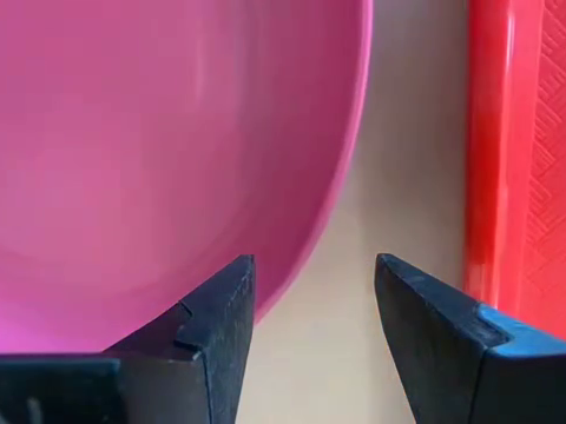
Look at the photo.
Q: Find the real distance, not the image one, between the spot at pixel (528, 18) and the spot at pixel (203, 113).
A: 10.1cm
Q: Could you estimate how far the spot at pixel (203, 113) is from the camera?
A: 13.4cm
Q: What distance is the spot at pixel (168, 362) from the camera at?
A: 4.4cm
Q: Which is more close to camera, the spot at pixel (301, 362) or the spot at pixel (221, 50)?
A: the spot at pixel (221, 50)
Q: Estimate the camera's range to the spot at pixel (155, 286).
A: 16.0cm
Q: Guess how far the spot at pixel (528, 18) is from the lens.
A: 10.2cm
Q: What distance separates the spot at pixel (304, 271) from the camera?
A: 14.6cm
